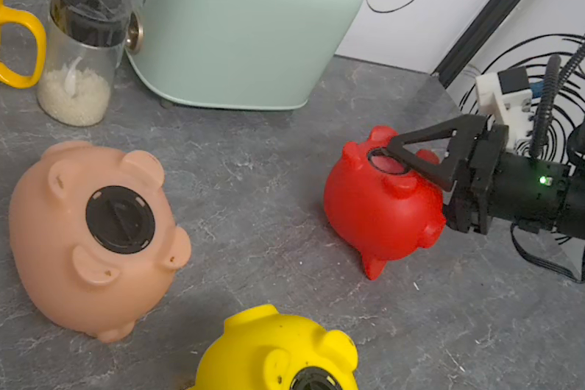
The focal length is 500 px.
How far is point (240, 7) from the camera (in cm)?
45.7
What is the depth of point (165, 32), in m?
0.47
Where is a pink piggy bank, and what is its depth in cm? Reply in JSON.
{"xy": [101, 247], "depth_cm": 28.8}
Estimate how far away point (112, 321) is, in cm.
31.3
